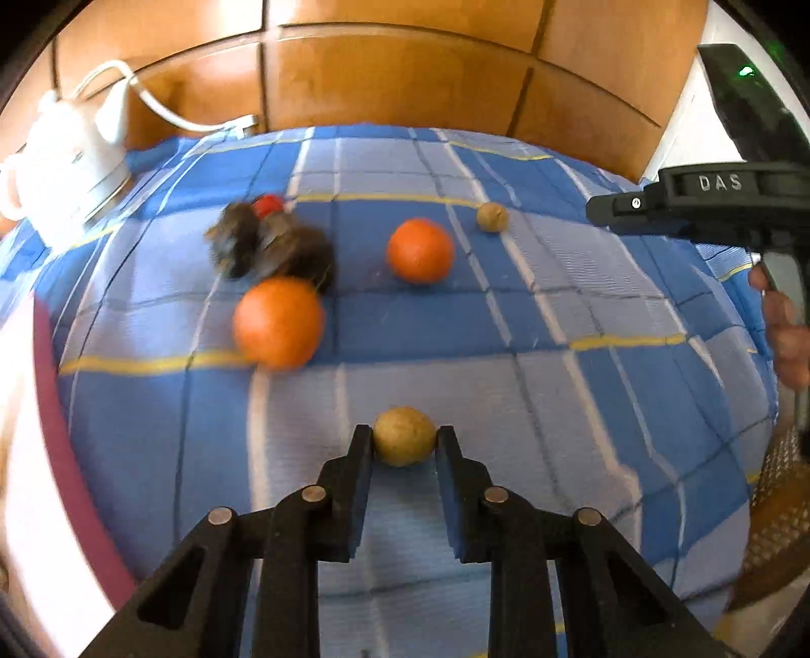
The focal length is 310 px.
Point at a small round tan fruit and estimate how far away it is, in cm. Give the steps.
Pixel: (403, 430)
Edges: (373, 436), (436, 436)
Apparent size = 436 - 373 = 63 px
True size ~ 2.3 cm
Depth = focal length * true size / apparent size = 310 * 2.3 / 63 = 11.3 cm
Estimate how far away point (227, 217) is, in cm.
14.0
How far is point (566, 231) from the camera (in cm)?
25.7
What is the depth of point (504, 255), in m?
0.217
